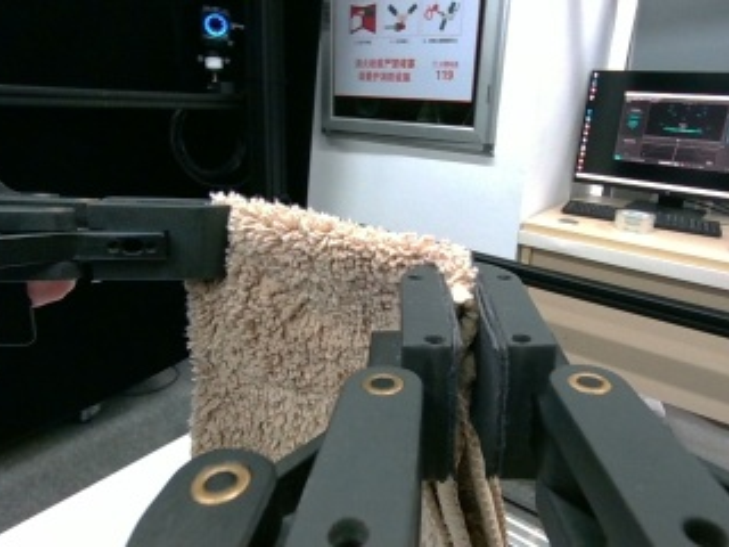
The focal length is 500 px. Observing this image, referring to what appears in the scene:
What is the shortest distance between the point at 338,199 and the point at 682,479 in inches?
68.83

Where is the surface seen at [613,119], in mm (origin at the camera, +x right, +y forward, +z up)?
(793, 1500, 490)

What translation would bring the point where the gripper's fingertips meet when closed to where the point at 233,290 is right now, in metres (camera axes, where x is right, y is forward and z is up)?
(-0.063, 0.059, 0.001)

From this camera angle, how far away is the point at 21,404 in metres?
1.498

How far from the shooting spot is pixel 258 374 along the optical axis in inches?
7.04

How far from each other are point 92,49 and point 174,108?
0.215 metres

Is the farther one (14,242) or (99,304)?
(99,304)

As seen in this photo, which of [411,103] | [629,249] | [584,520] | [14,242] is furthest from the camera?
[411,103]

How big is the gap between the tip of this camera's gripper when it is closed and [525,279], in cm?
99.0

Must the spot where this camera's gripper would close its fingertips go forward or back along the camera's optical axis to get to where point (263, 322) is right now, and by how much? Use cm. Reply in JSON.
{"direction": "forward", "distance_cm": 6.1}

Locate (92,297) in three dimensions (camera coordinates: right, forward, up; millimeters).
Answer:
(-814, 1569, -72)

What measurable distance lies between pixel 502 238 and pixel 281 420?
1299 millimetres

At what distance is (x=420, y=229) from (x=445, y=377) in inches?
59.65

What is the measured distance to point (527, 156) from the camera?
1295mm

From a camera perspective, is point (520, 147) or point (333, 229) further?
point (520, 147)

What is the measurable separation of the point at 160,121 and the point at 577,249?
1183 mm

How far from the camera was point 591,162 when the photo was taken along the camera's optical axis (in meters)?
1.578

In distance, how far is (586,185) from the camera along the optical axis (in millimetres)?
1697

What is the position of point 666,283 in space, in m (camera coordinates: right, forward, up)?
(0.737, 1.141, -0.025)

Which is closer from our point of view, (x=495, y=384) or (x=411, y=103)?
(x=495, y=384)

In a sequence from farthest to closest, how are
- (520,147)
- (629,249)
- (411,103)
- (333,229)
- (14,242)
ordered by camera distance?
1. (411,103)
2. (520,147)
3. (629,249)
4. (333,229)
5. (14,242)

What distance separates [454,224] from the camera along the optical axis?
1491mm

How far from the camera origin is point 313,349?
17.0cm

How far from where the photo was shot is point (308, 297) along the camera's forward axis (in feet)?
0.546

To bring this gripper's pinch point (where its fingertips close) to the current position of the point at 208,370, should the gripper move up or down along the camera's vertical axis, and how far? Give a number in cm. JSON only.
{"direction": "down", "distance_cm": 2.9}

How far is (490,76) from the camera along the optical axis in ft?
4.258

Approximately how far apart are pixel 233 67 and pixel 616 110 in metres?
1.169
